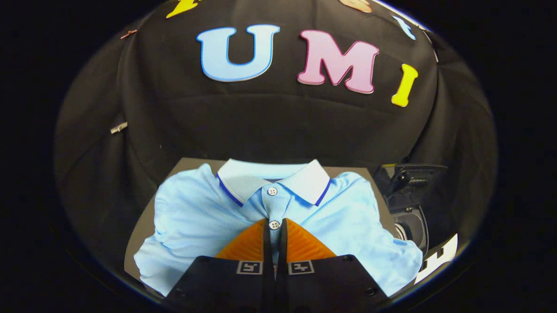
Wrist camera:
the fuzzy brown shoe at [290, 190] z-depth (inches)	Not in the image
